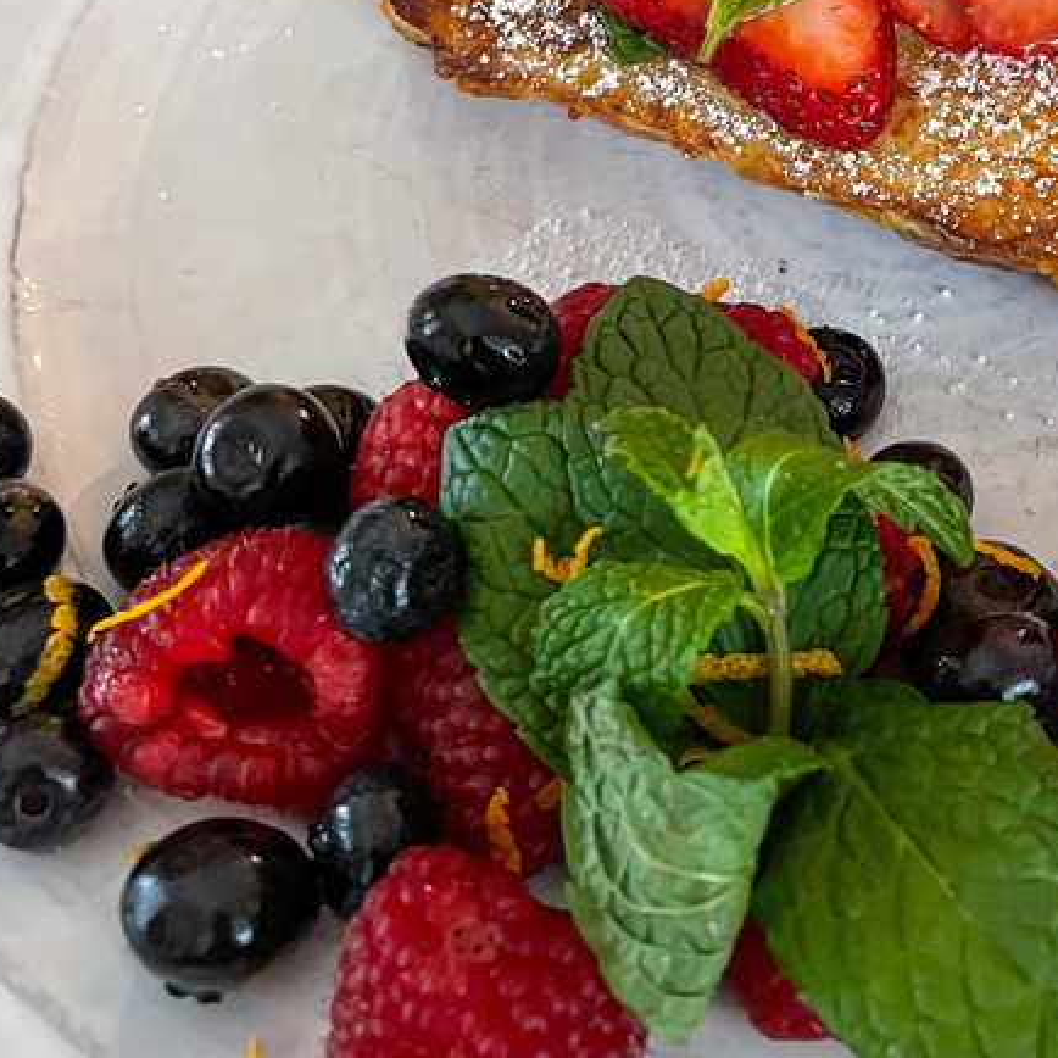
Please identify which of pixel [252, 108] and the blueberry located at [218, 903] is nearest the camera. the blueberry located at [218, 903]
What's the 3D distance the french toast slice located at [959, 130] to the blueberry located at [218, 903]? 0.107 m
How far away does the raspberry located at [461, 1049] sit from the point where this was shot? 0.217 m
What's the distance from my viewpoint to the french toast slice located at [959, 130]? 0.288 m
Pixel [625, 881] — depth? 0.218 m
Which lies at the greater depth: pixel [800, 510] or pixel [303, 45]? pixel [303, 45]
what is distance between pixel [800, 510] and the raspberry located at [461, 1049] 0.049 m
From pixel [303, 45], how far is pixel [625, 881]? 0.121 m
